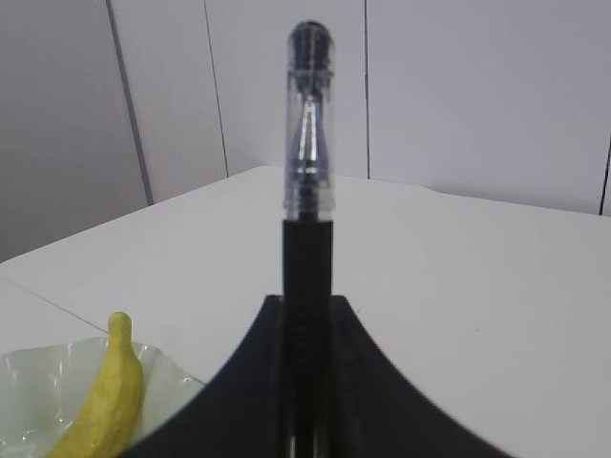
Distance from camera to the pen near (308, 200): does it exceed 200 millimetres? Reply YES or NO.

NO

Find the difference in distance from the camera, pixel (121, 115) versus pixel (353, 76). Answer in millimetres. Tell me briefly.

Roughly 457 millimetres farther from the camera.

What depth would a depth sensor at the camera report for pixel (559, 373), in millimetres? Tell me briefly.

Somewhere near 400 millimetres.

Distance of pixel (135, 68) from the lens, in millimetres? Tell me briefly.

Approximately 1310 millimetres.

